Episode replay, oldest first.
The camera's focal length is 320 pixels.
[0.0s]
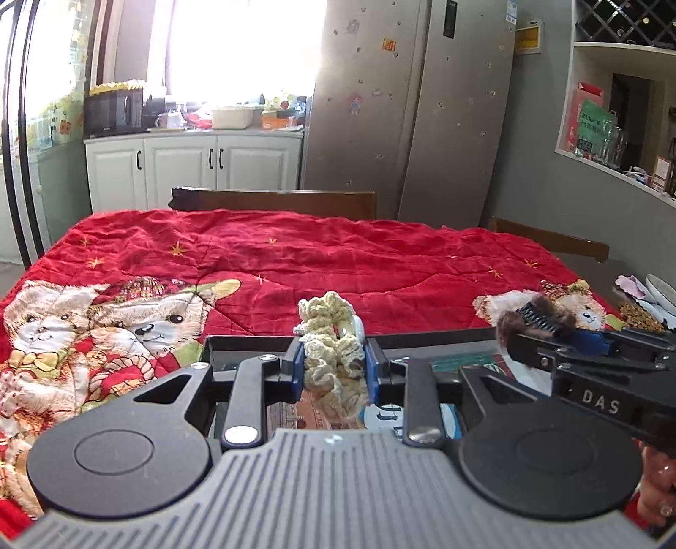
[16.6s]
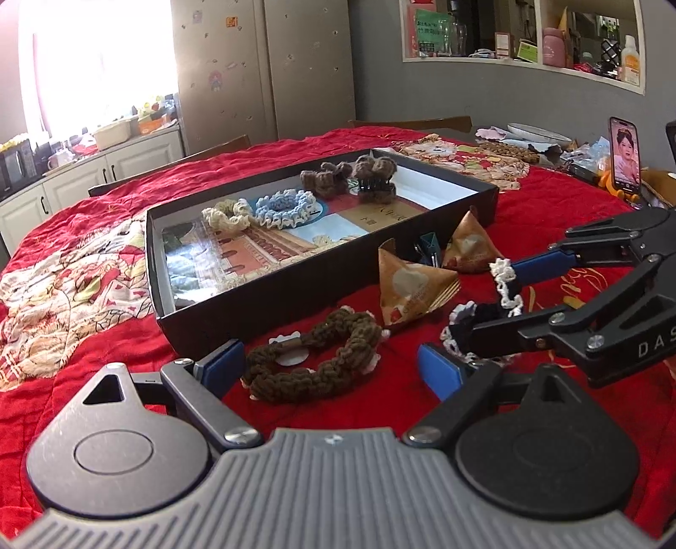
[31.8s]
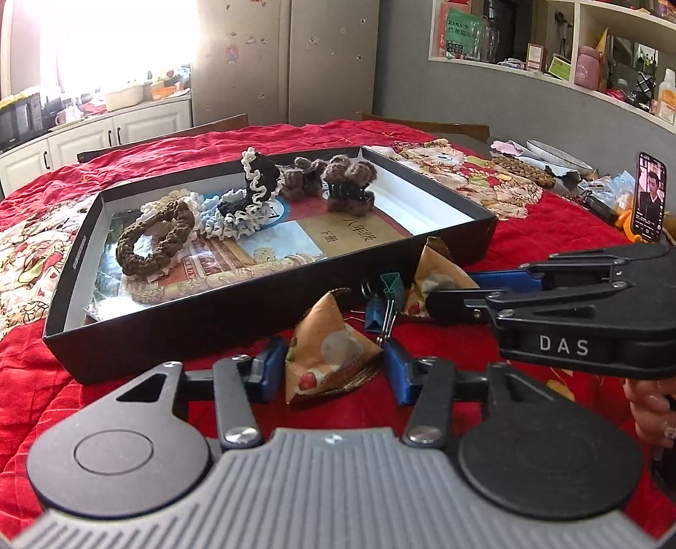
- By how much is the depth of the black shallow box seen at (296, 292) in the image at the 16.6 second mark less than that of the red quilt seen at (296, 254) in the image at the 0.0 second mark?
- 22.3 cm
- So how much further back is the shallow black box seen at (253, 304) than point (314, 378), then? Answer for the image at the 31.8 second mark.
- approximately 2.6 cm
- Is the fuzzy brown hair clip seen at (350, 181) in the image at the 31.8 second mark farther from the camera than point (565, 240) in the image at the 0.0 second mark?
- no
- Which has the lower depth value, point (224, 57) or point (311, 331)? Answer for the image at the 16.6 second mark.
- point (311, 331)
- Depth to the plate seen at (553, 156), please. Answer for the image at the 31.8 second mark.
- approximately 61.1 cm
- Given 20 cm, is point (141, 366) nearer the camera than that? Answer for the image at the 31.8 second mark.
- yes
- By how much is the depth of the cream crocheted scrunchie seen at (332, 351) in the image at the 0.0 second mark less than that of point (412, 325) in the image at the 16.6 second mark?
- 5.3 cm
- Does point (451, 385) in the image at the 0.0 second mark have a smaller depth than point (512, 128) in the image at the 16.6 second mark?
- yes
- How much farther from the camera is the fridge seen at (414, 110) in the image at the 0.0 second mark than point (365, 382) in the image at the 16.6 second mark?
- 103.8 cm
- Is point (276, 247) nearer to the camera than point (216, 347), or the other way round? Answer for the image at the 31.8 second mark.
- point (216, 347)
